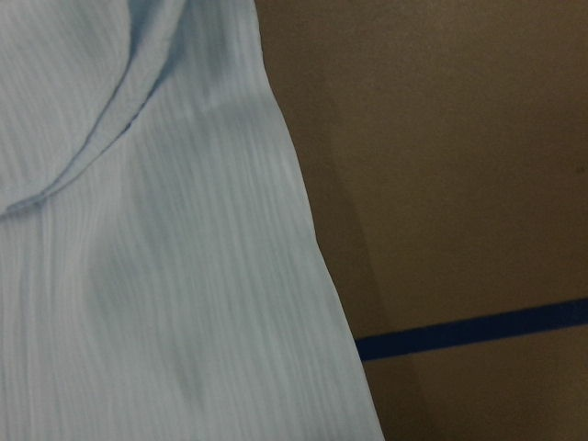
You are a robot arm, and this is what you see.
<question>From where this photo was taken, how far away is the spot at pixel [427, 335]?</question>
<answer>0.169 meters</answer>
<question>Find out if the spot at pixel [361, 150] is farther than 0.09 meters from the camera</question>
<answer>yes</answer>
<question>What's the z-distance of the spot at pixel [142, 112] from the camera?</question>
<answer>0.184 meters</answer>
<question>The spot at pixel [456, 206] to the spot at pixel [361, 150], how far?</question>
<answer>0.043 meters</answer>
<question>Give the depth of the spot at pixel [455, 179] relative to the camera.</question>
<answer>0.167 meters</answer>
